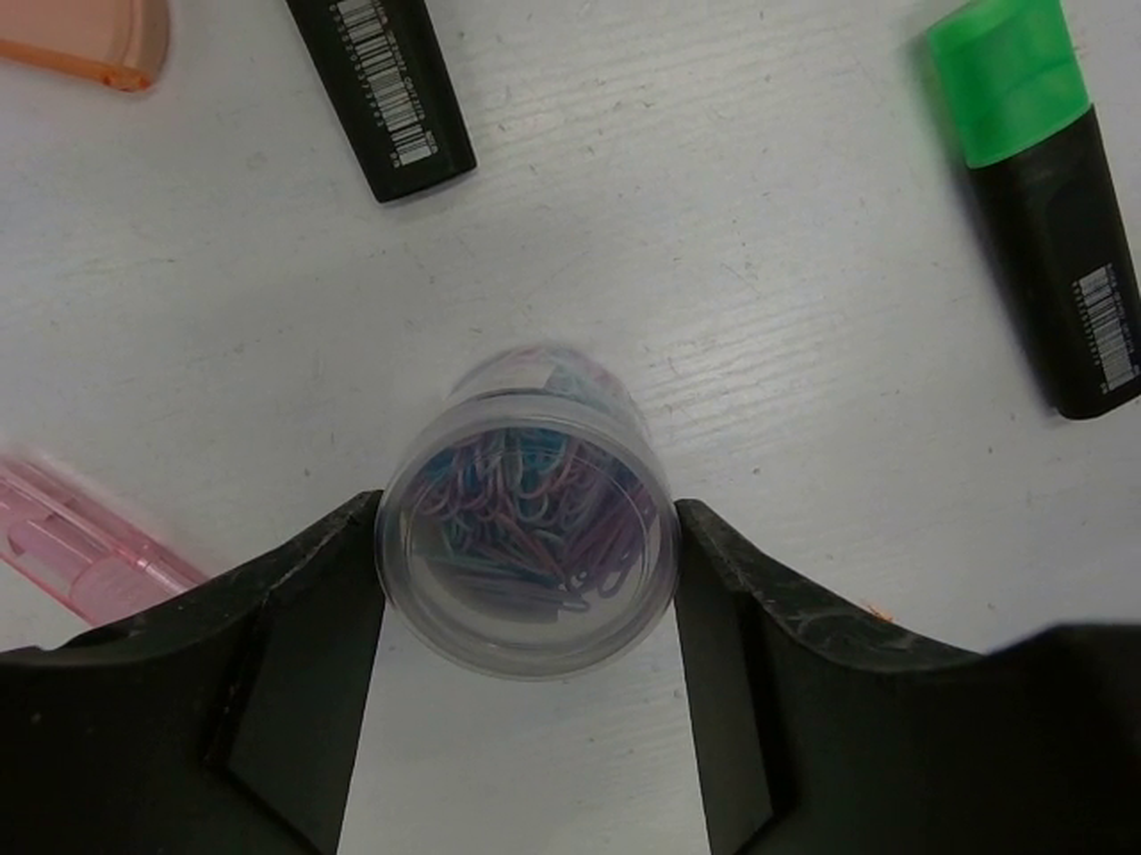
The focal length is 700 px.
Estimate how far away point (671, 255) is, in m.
0.169
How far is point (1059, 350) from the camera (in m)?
0.170
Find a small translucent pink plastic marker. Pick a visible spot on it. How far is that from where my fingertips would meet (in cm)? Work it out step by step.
Where the fingertips would meet: pixel (531, 513), depth ≈ 14.9 cm
Small translucent pink plastic marker: pixel (61, 538), depth ≈ 17.0 cm
Ahead = object depth - fingertip depth = 17.0 - 14.9 = 2.1 cm
Right of the fingertips ≈ -11.6 cm
Down from the fingertips ≈ 0.9 cm
Distance = √(ahead² + right² + down²) = √(2.1² + (-11.6)² + 0.9²) = 11.8 cm
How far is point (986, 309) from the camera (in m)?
0.177
